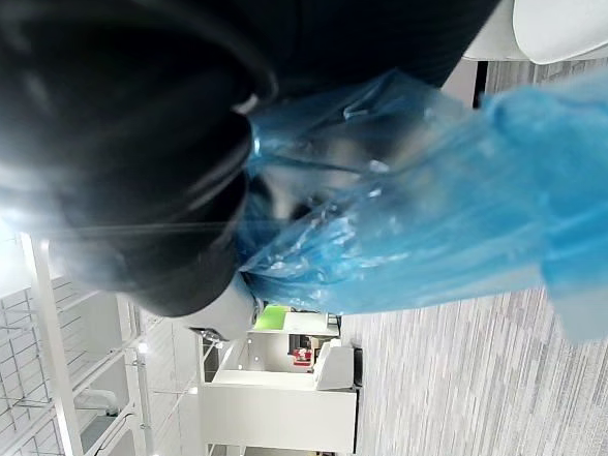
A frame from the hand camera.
- Estimate the camera's range to pixel (350, 182). Measure in cm. Round it. Tell me briefly.
- Looks like 8 cm.
- From the camera, how far is pixel (607, 406) (cm)? Round it. Tell me briefly.
- 83 cm from the camera.
- How far into the scene is pixel (559, 121), counting from the camera (cm)? Round it. Answer in a sentence.
- I'd estimate 9 cm.
